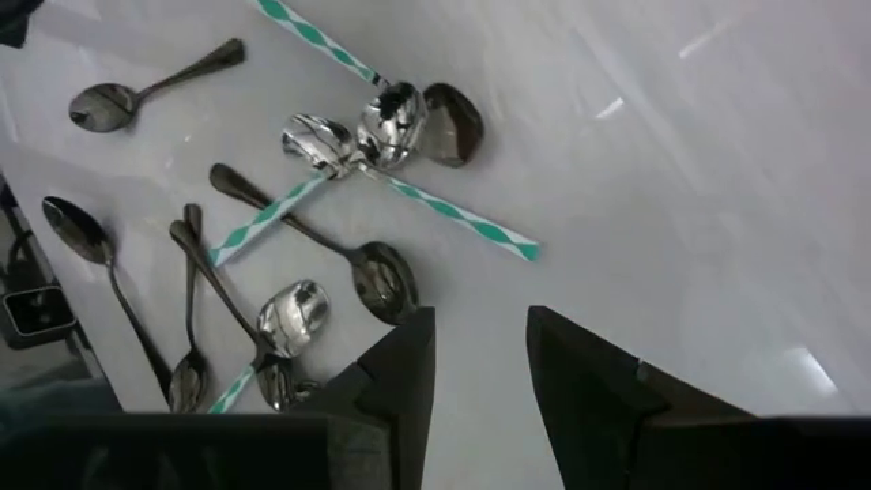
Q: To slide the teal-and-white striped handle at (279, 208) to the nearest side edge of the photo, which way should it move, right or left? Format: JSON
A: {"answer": "left"}
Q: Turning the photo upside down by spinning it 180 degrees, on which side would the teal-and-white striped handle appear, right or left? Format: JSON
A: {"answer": "right"}
